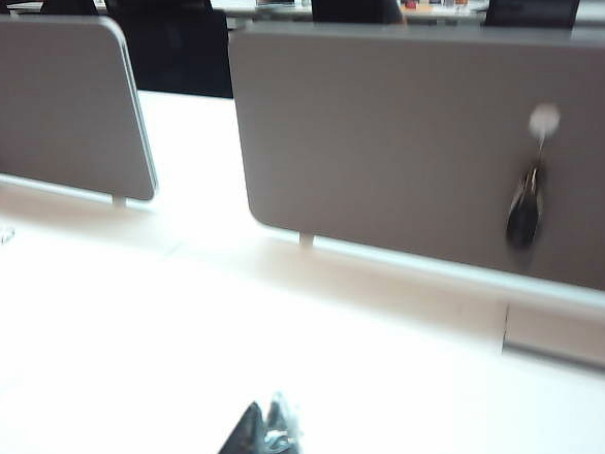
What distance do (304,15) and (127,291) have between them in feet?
9.598

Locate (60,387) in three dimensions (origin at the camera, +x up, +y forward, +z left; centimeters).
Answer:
(-18.5, 54.8, 27.8)

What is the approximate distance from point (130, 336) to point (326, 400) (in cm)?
27.3

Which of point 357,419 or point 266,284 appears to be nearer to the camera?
point 357,419

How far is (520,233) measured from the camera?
604mm

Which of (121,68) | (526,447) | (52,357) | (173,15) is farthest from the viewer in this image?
(173,15)

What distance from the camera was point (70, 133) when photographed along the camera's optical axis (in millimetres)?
859

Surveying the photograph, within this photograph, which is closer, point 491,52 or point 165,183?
point 491,52

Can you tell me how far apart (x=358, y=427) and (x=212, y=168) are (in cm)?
73.6

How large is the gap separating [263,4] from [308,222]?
10.004ft

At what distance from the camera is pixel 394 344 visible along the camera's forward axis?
23.02 inches

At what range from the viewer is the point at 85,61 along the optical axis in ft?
2.492

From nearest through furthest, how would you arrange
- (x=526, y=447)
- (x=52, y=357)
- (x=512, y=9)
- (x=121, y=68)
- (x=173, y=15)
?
(x=526, y=447) → (x=52, y=357) → (x=121, y=68) → (x=173, y=15) → (x=512, y=9)

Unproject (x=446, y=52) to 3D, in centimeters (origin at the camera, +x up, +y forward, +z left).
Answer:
(20.0, 53.5, -16.4)

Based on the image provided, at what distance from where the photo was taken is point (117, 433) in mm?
492

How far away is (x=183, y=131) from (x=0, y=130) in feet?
1.525

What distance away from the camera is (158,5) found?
1701 mm

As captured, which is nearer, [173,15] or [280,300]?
[280,300]

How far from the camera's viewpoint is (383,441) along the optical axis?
47.0cm

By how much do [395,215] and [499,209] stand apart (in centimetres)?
13.8

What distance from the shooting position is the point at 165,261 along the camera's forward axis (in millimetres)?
762

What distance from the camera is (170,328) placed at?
2.053ft

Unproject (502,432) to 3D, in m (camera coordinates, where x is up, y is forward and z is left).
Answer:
(-0.208, 0.472, -0.201)
